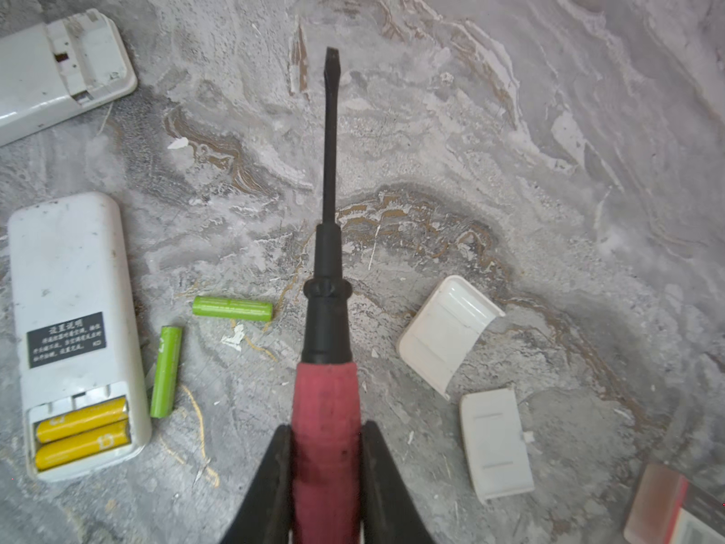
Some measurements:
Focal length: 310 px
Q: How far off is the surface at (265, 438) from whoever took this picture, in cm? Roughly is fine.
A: 16 cm
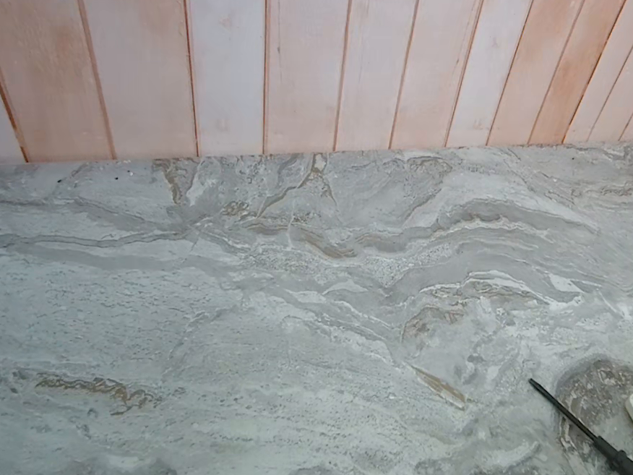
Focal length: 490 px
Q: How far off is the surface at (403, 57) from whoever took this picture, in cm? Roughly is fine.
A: 53 cm
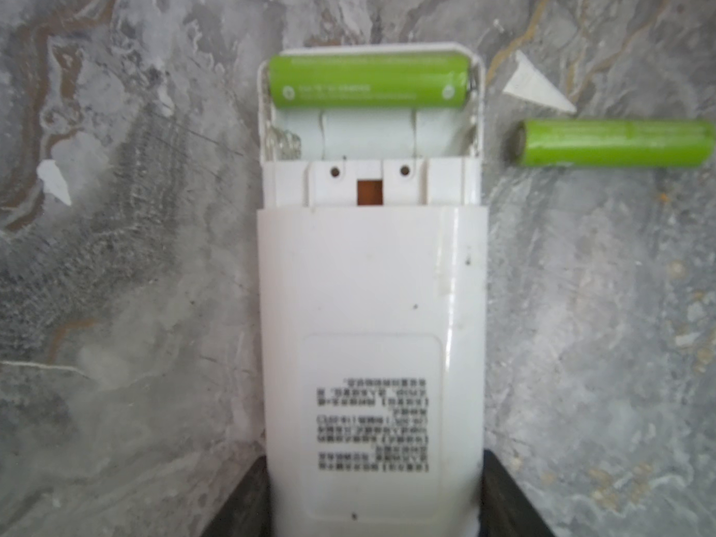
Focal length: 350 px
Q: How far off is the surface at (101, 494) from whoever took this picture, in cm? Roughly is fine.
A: 11 cm
